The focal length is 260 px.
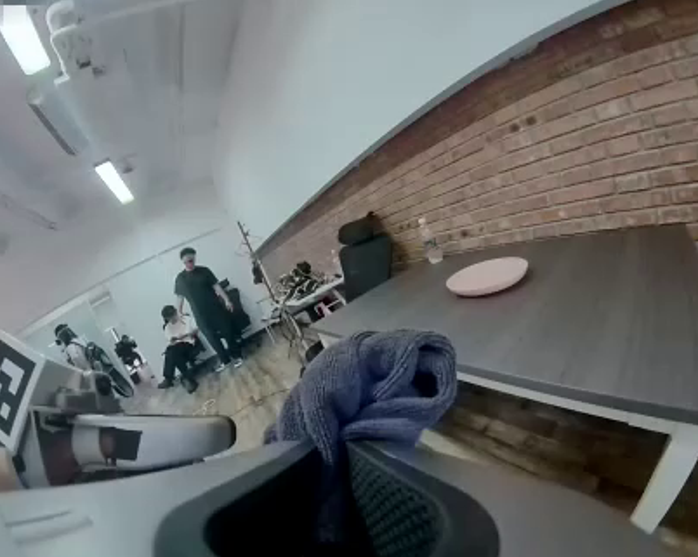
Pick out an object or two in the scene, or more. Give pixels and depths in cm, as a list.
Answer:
- bottle (426,240): 130.9 cm

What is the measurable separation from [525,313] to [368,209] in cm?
137.2

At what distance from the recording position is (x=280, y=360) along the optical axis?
115.80 inches

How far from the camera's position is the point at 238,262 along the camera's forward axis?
425.5 cm

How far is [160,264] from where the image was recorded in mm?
3705

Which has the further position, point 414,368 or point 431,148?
point 431,148

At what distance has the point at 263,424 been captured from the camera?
175.9 cm

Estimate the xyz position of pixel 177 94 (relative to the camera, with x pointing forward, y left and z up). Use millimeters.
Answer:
(2137, 1717, 1962)

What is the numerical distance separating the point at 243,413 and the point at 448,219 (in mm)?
2185

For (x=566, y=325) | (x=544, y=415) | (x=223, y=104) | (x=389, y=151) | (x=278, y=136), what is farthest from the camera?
(x=223, y=104)

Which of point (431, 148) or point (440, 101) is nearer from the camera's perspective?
point (440, 101)

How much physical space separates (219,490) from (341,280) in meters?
1.973

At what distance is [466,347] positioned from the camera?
0.507 meters

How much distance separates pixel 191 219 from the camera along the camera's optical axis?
397.9cm

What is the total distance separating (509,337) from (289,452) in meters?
0.524

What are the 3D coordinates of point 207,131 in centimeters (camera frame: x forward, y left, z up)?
(300.6, 183.1, 200.3)

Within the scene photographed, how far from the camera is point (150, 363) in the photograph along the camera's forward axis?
344.7 cm

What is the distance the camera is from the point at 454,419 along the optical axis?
1210 mm
